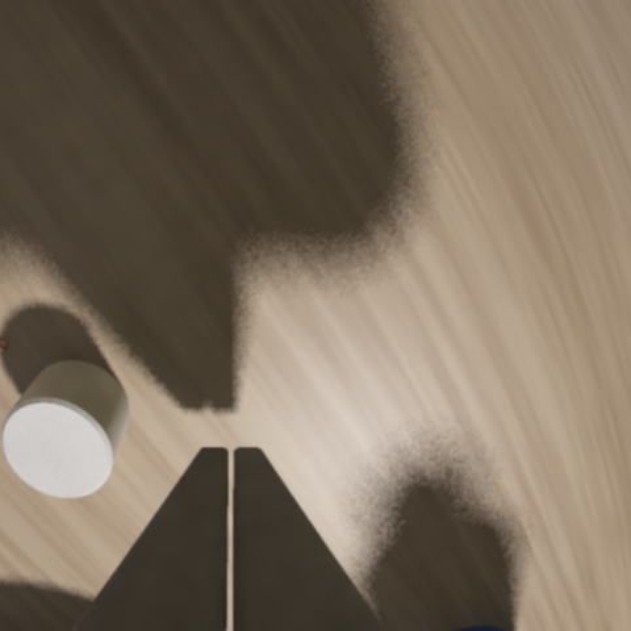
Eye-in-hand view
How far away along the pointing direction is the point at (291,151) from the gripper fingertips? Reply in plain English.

Counting only the direction the gripper points, the point at (291,151) is ahead of the jaw tips by 2.1 centimetres.

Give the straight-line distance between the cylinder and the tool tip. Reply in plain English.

The cylinder is located 4.1 centimetres from the end effector's fingertips.

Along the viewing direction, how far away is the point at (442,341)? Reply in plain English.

Relative to the camera, the point at (442,341) sits at a depth of 14.1 centimetres.

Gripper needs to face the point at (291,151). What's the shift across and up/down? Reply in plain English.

For a straight-on approach to the point at (291,151), shift the end effector 1.5 centimetres right and 7.4 centimetres up.

